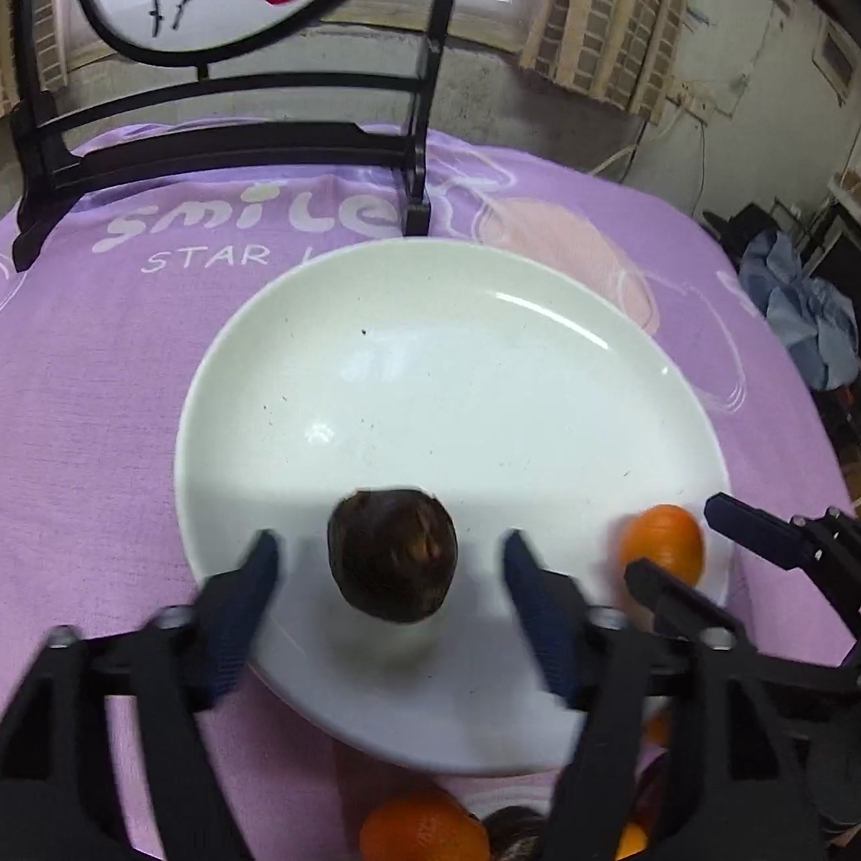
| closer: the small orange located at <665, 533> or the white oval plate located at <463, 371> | The small orange. |
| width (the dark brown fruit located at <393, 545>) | 0.040 m. |
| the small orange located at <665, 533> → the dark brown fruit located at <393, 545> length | 0.107 m. |
